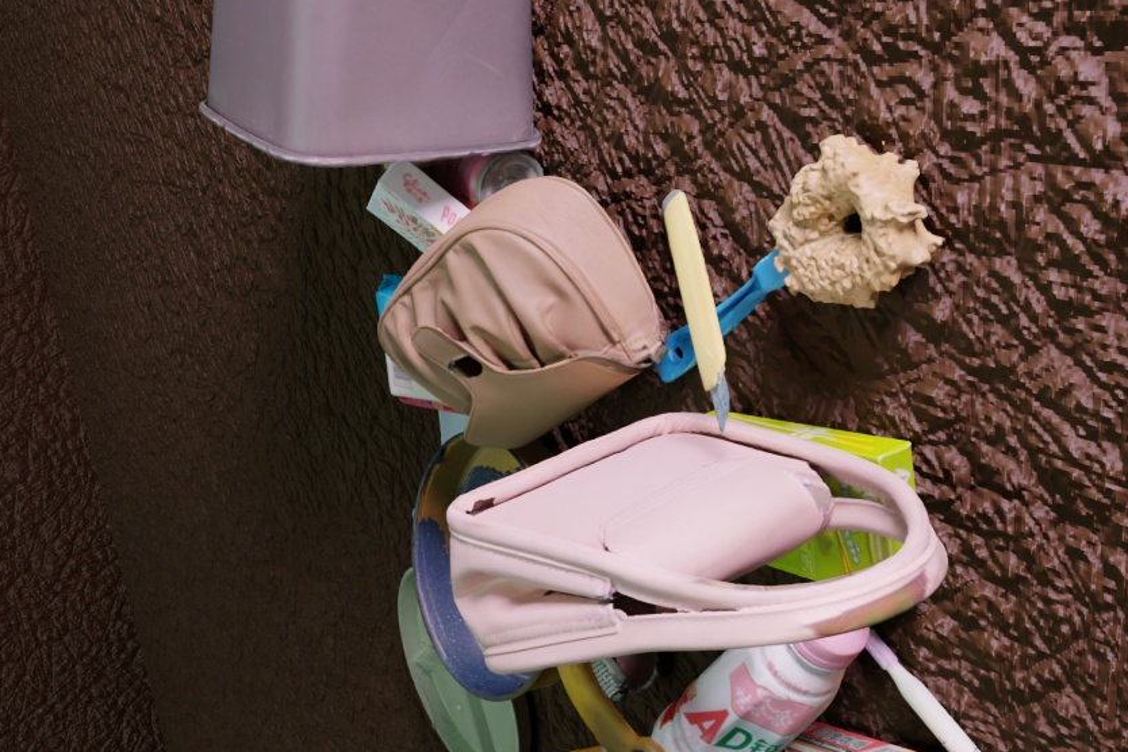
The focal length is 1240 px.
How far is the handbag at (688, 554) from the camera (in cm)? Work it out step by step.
Edge pixels: (448, 566), (927, 510)
True span across the line of sight ≈ 24.3 cm
Apparent span = √((927 - 448)² + (566 - 510)²) = 482 px
Distance = focal length · true span / apparent span = 1240 · 24.3 / 482 = 62.5 cm
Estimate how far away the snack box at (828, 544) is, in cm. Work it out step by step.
Edge pixels: (731, 414), (897, 549)
True span across the line of sight ≈ 12.3 cm
Apparent span = √((897 - 731)² + (549 - 414)²) = 214 px
Distance = focal length · true span / apparent span = 1240 · 12.3 / 214 = 71.3 cm
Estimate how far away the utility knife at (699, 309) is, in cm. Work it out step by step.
Edge pixels: (673, 190), (725, 424)
True span across the line of sight ≈ 13.4 cm
Apparent span = √((725 - 673)² + (424 - 190)²) = 240 px
Distance = focal length · true span / apparent span = 1240 · 13.4 / 240 = 69.2 cm
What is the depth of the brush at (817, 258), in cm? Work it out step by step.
Edge pixels: (859, 139), (667, 383)
True span across the line of sight ≈ 17.0 cm
Apparent span = √((859 - 667)² + (383 - 139)²) = 310 px
Distance = focal length · true span / apparent span = 1240 · 17.0 / 310 = 68.0 cm
